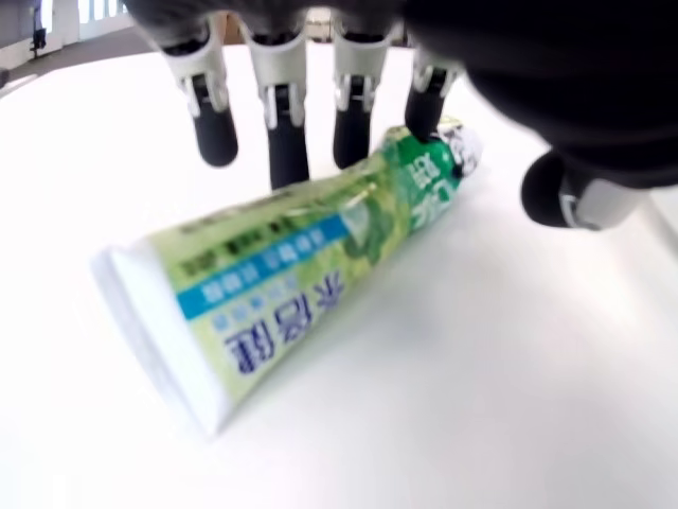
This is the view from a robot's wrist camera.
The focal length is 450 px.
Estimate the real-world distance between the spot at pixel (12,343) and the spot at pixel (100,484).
I'd say 8.1 centimetres.
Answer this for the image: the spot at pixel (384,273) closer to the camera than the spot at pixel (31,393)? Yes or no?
no
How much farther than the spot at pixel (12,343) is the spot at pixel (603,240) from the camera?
The gap is 6.6 centimetres.
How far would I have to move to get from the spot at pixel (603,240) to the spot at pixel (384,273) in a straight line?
Best guess: 12.8 centimetres.
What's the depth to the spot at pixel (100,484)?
About 9.9 centimetres from the camera.
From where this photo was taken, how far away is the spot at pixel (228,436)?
11.8 centimetres.
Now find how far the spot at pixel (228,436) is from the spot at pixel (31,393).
Somewhere around 7.9 centimetres.
